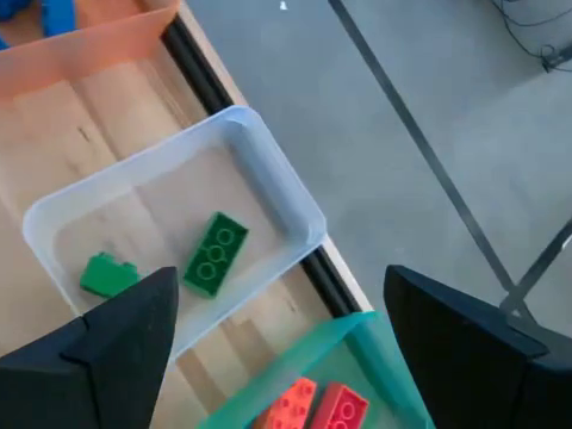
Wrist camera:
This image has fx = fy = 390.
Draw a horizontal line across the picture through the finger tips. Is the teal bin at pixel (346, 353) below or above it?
below
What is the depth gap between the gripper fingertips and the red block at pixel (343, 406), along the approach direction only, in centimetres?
15.2 cm
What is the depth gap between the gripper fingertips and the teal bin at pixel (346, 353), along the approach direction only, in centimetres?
19.6 cm
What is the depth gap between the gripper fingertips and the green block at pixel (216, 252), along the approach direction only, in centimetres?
18.8 cm
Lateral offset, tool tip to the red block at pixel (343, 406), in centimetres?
right by 7.0 cm
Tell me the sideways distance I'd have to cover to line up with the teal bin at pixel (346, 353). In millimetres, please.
right by 81 mm
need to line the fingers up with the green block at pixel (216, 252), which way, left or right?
left
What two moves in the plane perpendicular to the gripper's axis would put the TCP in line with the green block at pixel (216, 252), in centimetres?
left by 3.7 cm, down by 8.3 cm
